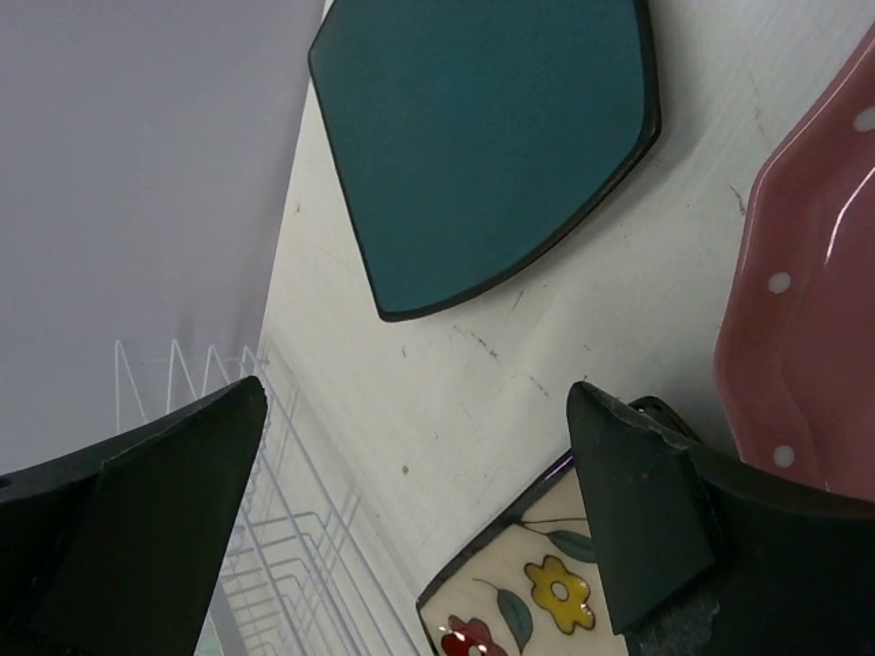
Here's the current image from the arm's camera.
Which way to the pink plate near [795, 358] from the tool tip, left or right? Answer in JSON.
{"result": "right"}
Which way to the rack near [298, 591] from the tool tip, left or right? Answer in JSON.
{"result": "left"}
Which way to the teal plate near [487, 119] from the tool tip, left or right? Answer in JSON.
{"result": "right"}
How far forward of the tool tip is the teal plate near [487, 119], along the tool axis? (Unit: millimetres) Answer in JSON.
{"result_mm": 126}
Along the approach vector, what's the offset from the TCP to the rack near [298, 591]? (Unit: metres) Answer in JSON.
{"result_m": 0.046}
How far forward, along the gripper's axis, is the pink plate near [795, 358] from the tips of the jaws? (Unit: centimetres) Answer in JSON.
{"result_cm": 0.5}
